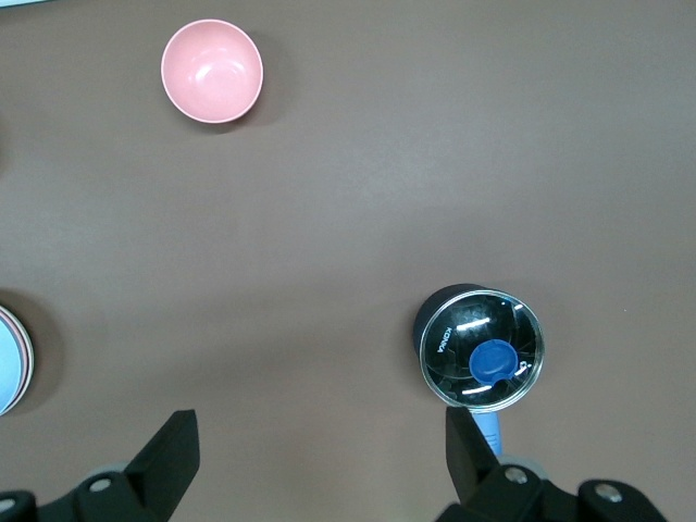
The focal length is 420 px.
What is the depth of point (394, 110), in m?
0.624
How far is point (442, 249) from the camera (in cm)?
64.4
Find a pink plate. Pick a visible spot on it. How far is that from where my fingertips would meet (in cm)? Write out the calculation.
Where the fingertips would meet: at (323, 415), depth: about 16.4 cm
Pink plate: at (211, 60), depth: about 60.0 cm
Forward = object depth - fingertip depth = 60.0 - 16.4 = 43.6 cm
Right of the fingertips: about -18.9 cm
Down from the fingertips: about -35.0 cm
Total distance = sqrt(forward^2 + right^2 + down^2) = sqrt(43.6^2 + (-18.9)^2 + (-35.0)^2) = 59.0 cm
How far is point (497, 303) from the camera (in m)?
0.556
